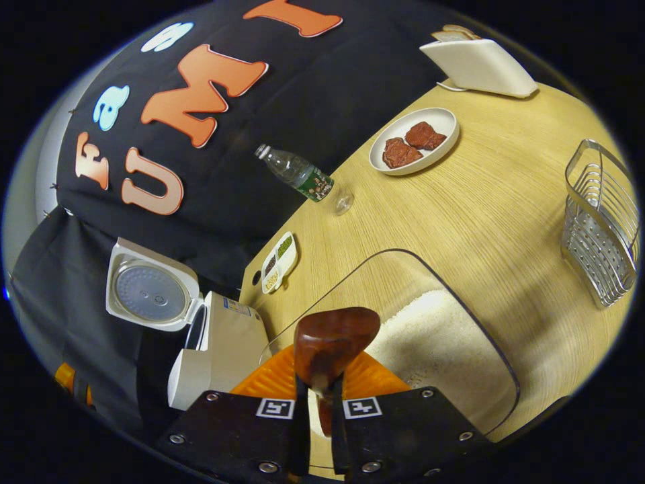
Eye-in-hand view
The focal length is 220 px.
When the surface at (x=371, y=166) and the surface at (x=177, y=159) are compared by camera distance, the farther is the surface at (x=177, y=159).
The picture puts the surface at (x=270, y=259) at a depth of 0.63 metres.
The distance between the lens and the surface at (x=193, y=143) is 0.52 metres.
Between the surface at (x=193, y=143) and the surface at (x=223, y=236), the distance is 0.49 metres.
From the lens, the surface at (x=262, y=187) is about 0.70 metres away.
